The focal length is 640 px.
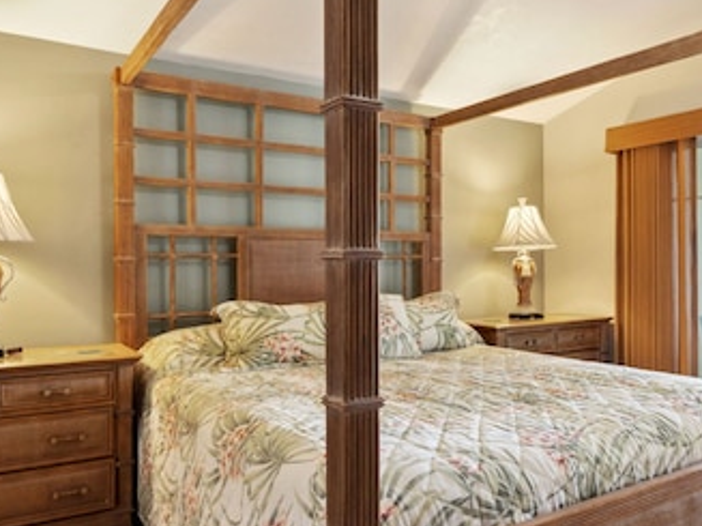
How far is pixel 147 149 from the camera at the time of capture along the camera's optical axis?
3294 mm

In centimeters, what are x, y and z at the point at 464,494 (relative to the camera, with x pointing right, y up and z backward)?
(26, -53, -143)

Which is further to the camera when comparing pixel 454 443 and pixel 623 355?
pixel 623 355

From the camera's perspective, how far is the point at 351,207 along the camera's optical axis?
1.19 meters

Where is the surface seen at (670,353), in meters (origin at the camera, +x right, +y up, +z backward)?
(1.99, -0.56, -3.83)

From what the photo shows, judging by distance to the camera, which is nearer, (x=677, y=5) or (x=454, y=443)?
(x=454, y=443)

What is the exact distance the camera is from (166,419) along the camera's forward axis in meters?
2.47

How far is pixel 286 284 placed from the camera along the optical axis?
3490 millimetres

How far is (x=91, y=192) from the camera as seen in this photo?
318 cm

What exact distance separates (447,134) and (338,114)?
3.22 m

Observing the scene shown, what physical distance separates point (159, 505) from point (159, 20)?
70.7 inches

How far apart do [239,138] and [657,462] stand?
259cm

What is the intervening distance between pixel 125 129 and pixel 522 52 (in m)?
2.28

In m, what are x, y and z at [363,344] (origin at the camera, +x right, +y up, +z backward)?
(0.03, -0.15, -1.21)

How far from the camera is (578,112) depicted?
14.6 ft

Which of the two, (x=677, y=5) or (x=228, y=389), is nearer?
(x=228, y=389)

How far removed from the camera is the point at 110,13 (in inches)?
117

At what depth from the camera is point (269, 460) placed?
1.65 meters

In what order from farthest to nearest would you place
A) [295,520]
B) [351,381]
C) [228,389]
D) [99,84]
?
[99,84]
[228,389]
[295,520]
[351,381]

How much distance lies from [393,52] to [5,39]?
1904mm

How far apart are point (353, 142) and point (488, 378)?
5.14ft

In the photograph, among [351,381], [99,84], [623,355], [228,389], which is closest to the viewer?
[351,381]

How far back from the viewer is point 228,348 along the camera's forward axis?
113 inches
